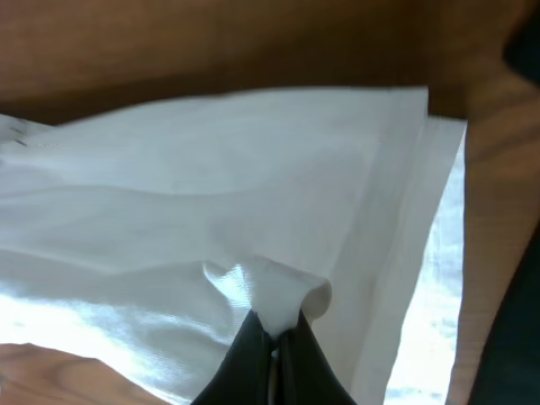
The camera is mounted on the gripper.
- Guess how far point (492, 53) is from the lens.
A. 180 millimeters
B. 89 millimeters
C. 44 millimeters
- A
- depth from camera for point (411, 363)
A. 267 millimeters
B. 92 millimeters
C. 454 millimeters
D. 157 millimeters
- A
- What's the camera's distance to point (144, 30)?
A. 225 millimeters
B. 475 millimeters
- A
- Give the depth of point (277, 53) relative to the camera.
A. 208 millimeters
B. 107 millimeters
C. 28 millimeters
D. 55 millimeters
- A
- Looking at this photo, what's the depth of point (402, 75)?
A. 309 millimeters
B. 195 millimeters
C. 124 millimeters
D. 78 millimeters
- B
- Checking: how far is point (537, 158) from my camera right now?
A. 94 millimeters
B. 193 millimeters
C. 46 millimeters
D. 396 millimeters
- B
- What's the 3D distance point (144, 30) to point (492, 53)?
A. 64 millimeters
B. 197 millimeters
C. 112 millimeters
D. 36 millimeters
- B
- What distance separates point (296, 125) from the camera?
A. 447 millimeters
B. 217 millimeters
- B
